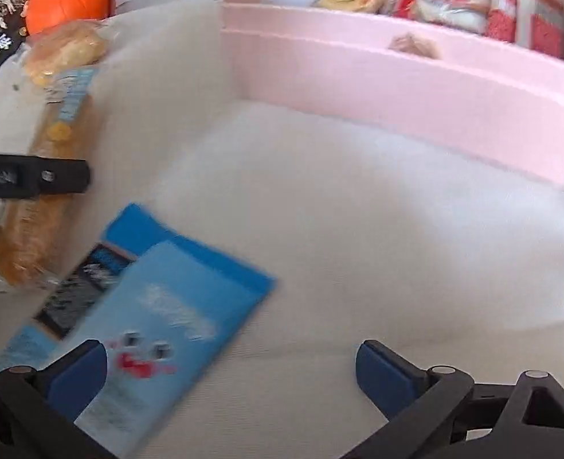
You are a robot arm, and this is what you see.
please estimate depth for the pink box at [395, 88]
Tell me briefly.
Around 197 mm.
Which is closer: the surface at [96, 359], the blue snack packet at [155, 311]? Tell me briefly.
It looks like the surface at [96, 359] is nearer.
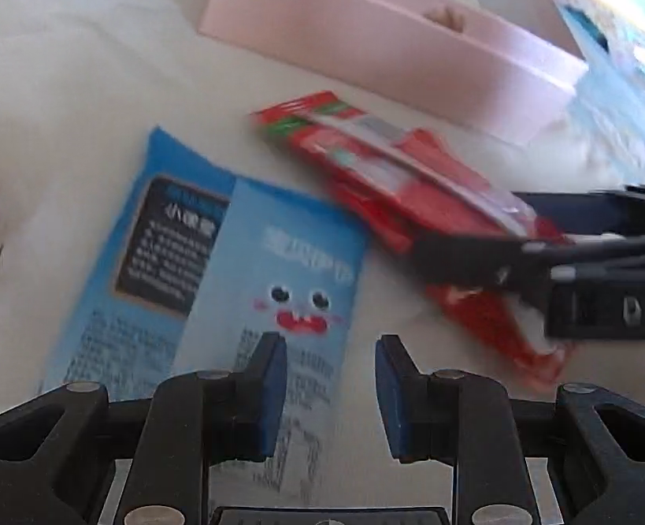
please estimate depth for the surface at [198, 385]
Tell me briefly.
Around 96 mm.
Which is closer: the table at [26, 1], the surface at [171, 323]? Tell me briefly.
It looks like the surface at [171, 323] is nearer.
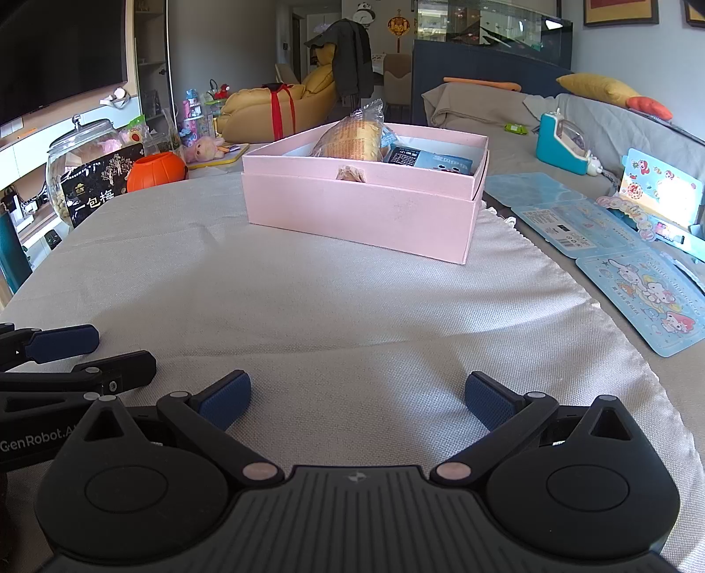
please estimate depth for the dark-and-blue packet at [429, 161]
Tell me briefly.
Around 306 mm.
Which is closer: the surface at [590, 191], the surface at [346, 243]? Tell me briefly.
It looks like the surface at [346, 243] is nearer.
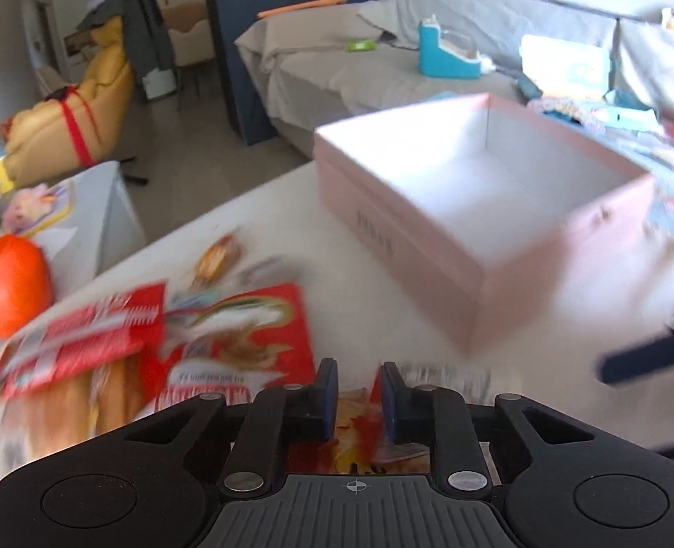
please estimate depth for the grey-covered sofa at [404, 46]
Tell me briefly.
Around 1365 mm.
Which is closer: the surface at [164, 126], the yellow armchair at [75, 112]? Tell me briefly.
It looks like the yellow armchair at [75, 112] is nearer.
